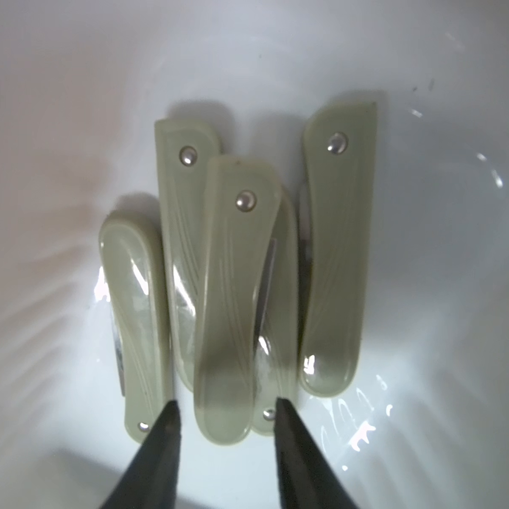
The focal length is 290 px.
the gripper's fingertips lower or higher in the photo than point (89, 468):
Higher
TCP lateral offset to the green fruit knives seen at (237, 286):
2 mm to the right
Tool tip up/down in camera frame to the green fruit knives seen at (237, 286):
Up
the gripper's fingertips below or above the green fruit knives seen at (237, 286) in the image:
Below
